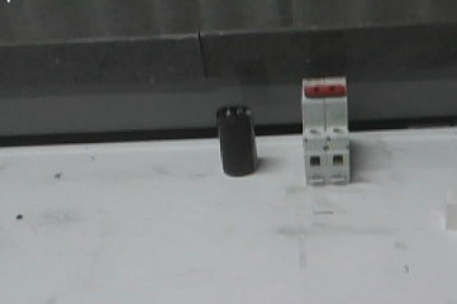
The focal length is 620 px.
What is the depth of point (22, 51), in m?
0.53
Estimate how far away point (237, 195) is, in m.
0.49
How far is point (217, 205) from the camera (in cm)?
48.1
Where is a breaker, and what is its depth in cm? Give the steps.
Position in the image: (324, 103)
Endpoints: (323, 79), (328, 183)
Size in the image = √((328 - 323)² + (183 - 79)²) = 104 px
Real size ≈ 8.0 cm
Depth = focal length · real size / size in the image = 620 · 8.0 / 104 = 47.7 cm
